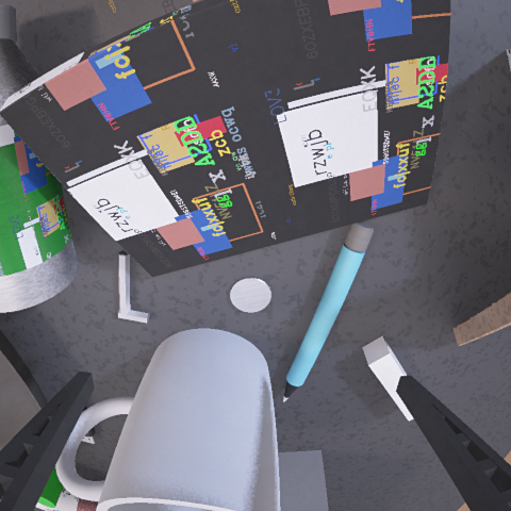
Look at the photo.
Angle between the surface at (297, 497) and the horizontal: 90°
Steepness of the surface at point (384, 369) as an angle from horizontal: 0°
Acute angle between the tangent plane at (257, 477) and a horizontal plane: 90°
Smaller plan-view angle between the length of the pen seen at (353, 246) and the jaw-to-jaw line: 80°
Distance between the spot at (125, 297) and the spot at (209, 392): 0.061 m
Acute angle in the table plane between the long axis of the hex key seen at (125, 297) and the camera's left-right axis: 80°
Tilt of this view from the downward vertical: 27°
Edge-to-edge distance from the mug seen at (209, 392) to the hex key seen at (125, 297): 0.014 m
